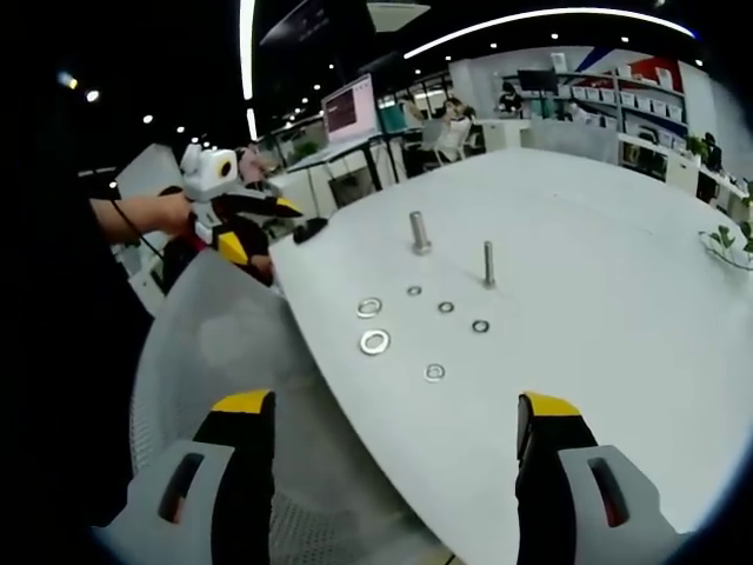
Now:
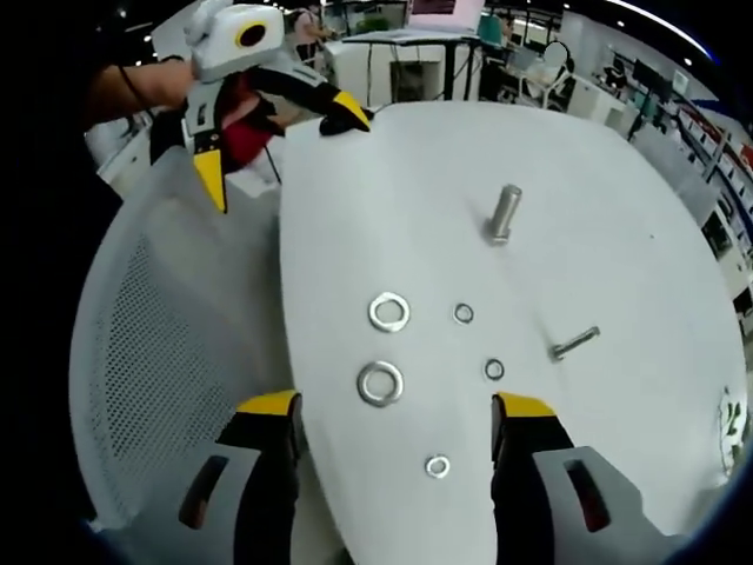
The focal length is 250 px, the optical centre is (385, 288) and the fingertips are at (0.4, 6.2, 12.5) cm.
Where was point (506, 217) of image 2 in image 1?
[421, 232]
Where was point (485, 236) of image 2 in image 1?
[415, 251]
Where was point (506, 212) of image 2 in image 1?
[419, 229]
